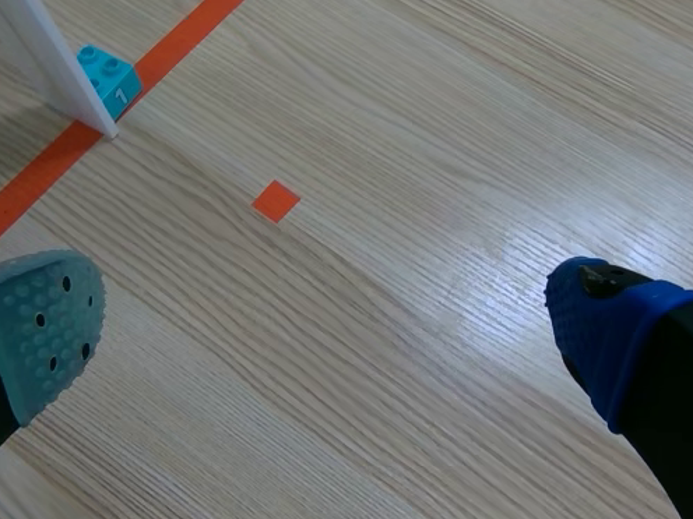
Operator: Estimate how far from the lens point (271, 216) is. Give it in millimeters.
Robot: 304 millimeters
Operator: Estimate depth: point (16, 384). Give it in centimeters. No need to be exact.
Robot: 9 centimeters
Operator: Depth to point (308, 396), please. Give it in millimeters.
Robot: 272 millimeters
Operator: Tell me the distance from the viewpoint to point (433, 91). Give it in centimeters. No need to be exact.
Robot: 33 centimeters
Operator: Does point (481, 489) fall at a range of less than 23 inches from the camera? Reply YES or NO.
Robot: YES
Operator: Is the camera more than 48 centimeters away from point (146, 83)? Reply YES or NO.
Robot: NO
